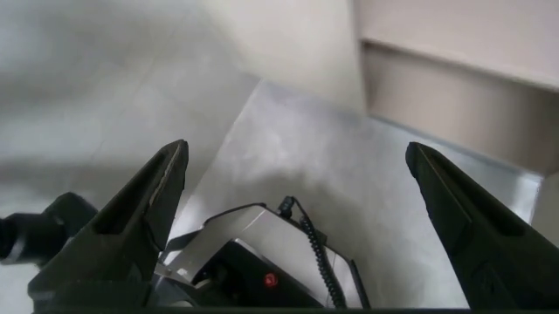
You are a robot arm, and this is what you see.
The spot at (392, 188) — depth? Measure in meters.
approx. 0.758 m

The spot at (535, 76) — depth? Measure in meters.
approx. 0.373 m

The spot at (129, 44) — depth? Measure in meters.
approx. 0.584 m

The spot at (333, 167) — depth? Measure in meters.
approx. 0.845 m

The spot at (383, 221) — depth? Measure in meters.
approx. 0.753 m

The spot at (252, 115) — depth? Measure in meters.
approx. 0.992 m

